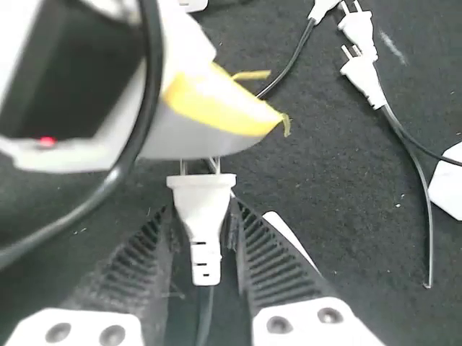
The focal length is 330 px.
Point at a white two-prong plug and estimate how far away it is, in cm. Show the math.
Pixel: (200, 229)
Edge pixels: (201, 174), (201, 285)
Span in pixels = 285 - 174 = 111 px
Physical span ≈ 4.1 cm
Distance = focal length * physical span / span in pixels = 330 * 4.1 / 111 = 12.2 cm
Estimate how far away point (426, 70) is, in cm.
26.5
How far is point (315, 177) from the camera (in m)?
0.212
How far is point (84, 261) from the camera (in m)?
0.168
